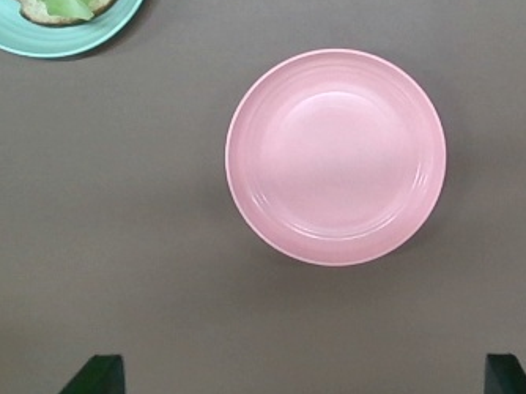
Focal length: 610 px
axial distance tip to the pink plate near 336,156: 41 centimetres
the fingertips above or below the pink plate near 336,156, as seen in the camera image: below
